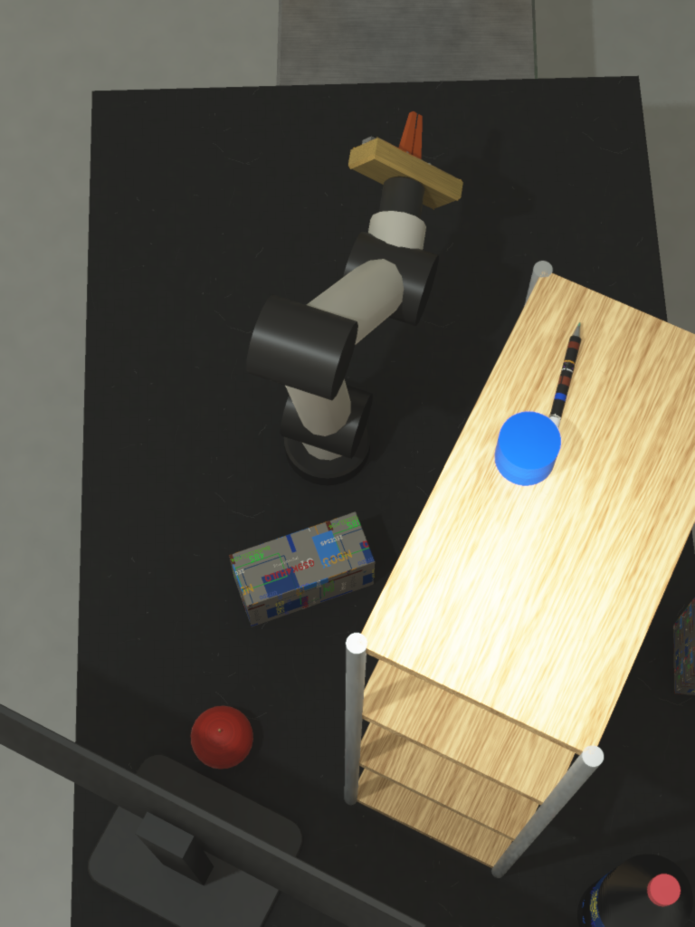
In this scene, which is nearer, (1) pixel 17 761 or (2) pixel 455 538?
(2) pixel 455 538

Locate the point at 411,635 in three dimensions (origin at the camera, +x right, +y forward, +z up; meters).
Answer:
(0.049, 1.207, -0.130)

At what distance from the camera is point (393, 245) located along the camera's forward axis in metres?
1.81

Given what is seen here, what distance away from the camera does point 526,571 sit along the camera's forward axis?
122.5 cm

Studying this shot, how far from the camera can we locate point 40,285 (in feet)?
9.97

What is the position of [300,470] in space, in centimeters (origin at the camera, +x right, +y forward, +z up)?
(-6.0, 203.1, -0.9)

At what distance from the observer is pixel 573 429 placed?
1.27 metres

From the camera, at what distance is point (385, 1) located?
2.72m

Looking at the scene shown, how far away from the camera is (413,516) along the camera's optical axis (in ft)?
6.70

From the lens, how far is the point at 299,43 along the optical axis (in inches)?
105.88

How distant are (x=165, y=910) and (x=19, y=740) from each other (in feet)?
1.15

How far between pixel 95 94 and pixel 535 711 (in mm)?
1384

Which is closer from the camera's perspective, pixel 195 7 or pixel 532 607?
pixel 532 607

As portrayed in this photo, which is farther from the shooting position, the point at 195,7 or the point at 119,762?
the point at 195,7

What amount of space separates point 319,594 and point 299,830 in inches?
11.24

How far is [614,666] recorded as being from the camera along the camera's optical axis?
119.9cm

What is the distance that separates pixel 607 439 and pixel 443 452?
0.81 metres
